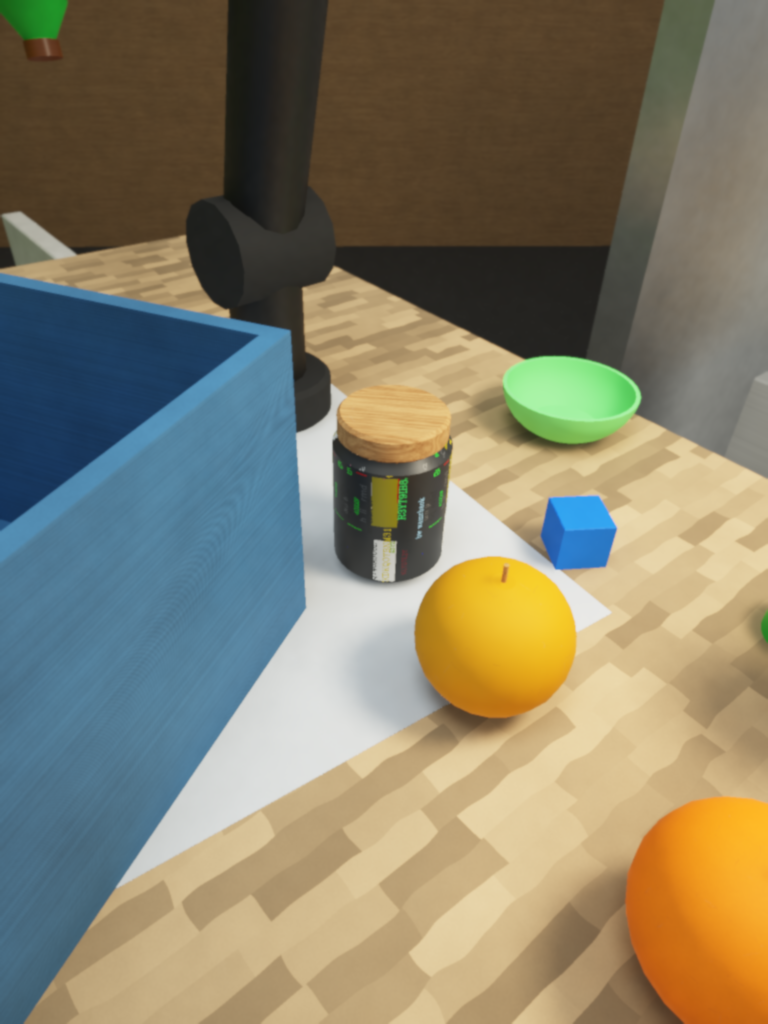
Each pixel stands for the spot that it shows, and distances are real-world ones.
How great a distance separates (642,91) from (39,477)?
317.3 centimetres

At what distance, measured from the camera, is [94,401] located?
0.363 metres

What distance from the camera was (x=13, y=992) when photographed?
238 mm

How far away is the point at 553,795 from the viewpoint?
32.2 centimetres

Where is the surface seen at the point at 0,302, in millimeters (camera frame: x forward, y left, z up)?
(348, 188, 103)

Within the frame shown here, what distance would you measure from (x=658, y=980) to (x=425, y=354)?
542 millimetres

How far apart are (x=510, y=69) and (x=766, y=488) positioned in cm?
279.9

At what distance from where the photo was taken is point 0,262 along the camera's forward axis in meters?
2.818

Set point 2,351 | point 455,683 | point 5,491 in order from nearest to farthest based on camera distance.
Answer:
point 455,683 → point 2,351 → point 5,491

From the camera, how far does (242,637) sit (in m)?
0.338

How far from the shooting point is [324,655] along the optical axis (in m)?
0.382

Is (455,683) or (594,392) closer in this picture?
(455,683)

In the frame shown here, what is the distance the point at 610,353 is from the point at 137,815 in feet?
3.169

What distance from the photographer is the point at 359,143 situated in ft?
9.342

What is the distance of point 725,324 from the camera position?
1.209 meters

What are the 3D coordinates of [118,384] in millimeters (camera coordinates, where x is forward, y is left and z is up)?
(350, 131, 63)

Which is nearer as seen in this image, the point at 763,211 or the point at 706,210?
the point at 706,210
